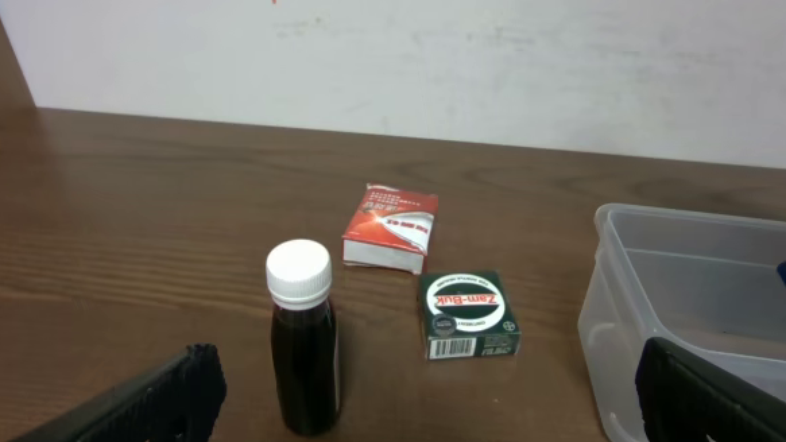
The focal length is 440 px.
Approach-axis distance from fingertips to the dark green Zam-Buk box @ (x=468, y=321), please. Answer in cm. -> ~16.1 cm
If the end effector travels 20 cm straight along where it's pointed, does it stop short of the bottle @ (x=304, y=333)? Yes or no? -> no
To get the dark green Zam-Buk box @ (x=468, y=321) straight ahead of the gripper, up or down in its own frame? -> down
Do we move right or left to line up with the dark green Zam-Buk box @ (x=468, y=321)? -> right
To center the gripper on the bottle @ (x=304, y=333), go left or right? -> left
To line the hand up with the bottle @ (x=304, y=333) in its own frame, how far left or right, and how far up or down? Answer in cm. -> left by 5.5 cm / down by 7.2 cm
